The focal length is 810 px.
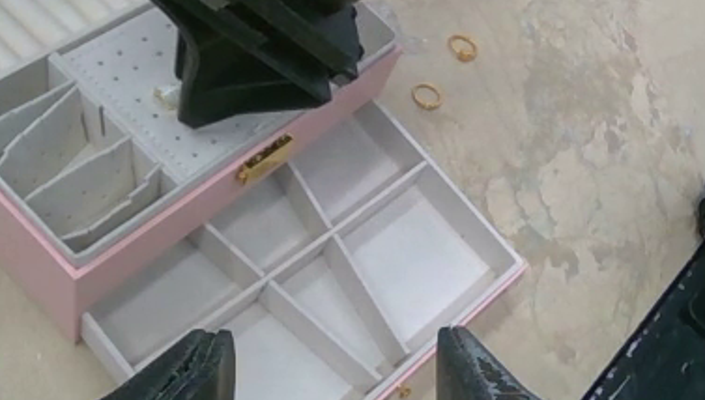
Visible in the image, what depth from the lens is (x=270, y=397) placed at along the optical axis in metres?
0.409

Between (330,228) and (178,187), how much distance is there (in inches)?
4.06

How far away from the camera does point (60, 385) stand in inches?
15.30

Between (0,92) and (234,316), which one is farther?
(234,316)

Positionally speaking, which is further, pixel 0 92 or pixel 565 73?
pixel 565 73

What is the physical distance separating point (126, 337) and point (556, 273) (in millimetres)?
267

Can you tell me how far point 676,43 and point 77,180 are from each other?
1.690 ft

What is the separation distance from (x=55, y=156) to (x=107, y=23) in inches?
2.91

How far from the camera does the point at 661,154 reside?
59.6cm

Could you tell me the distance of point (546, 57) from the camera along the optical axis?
0.614 metres

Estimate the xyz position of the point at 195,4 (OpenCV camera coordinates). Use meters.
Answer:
(-0.054, -0.068, 0.280)

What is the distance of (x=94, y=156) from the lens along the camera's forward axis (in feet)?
1.215

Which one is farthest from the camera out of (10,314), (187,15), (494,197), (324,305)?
(494,197)

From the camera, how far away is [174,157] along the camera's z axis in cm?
38.4

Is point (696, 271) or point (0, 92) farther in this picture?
point (696, 271)

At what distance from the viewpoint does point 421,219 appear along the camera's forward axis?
1.615 feet

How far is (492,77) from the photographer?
58.5 cm

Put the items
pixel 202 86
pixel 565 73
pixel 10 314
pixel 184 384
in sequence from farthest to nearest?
1. pixel 565 73
2. pixel 10 314
3. pixel 202 86
4. pixel 184 384

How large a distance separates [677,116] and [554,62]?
0.357ft

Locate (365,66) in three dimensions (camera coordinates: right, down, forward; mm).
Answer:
(7, -73, 439)

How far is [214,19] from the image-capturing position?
0.947 ft

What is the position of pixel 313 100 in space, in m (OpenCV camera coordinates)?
(-0.017, -0.044, 0.353)

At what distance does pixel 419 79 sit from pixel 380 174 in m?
0.099
